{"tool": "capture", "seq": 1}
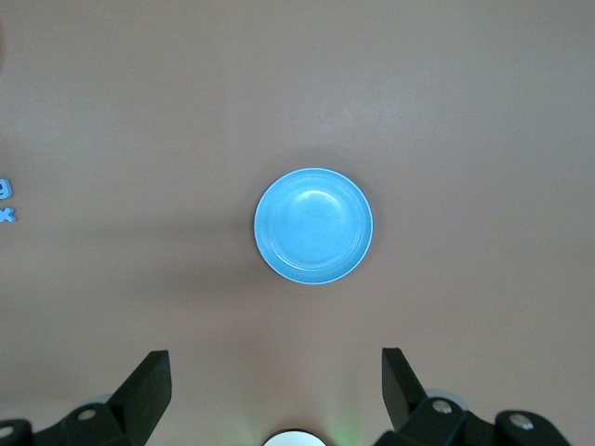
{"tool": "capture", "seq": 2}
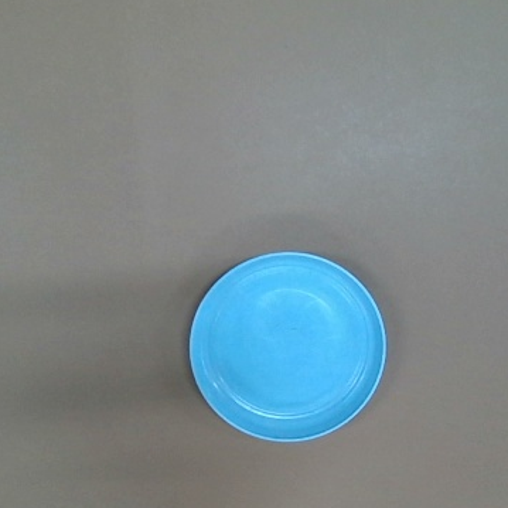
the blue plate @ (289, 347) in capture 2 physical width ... 20 cm
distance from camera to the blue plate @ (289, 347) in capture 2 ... 57 cm
